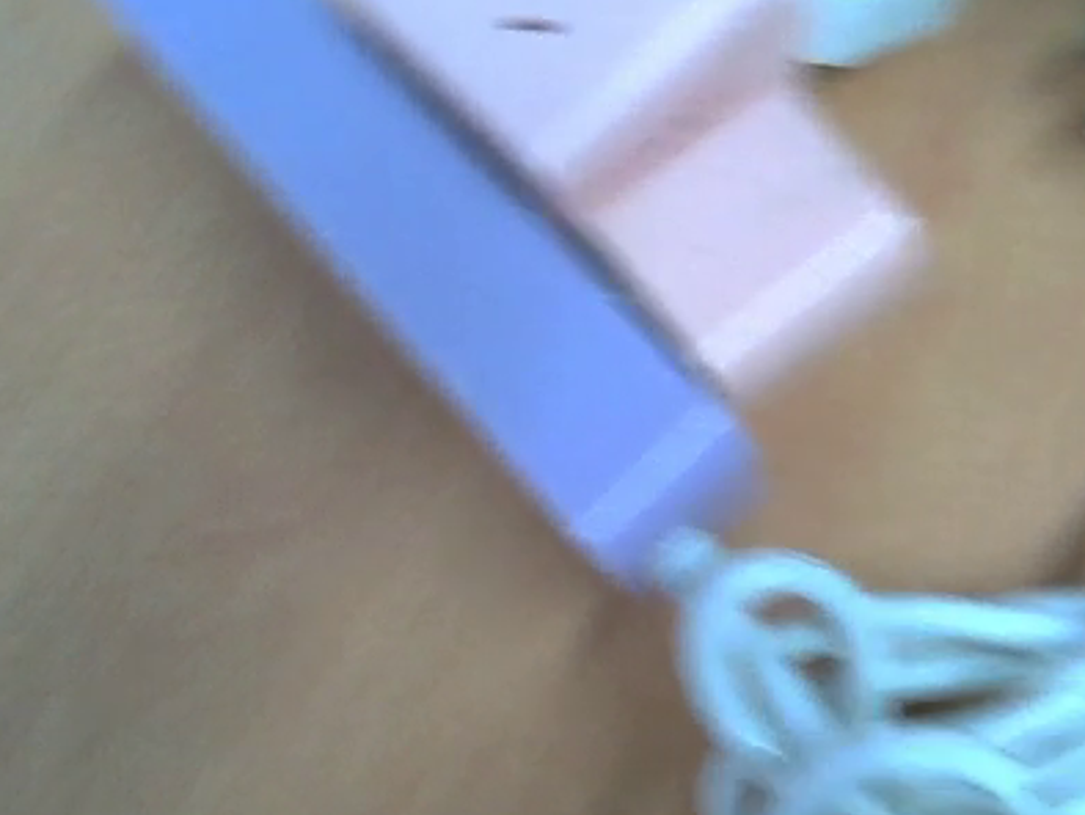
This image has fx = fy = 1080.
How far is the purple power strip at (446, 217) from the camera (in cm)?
18.0
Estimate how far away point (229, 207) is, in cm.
24.2
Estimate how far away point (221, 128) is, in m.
0.19
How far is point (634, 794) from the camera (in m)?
0.21
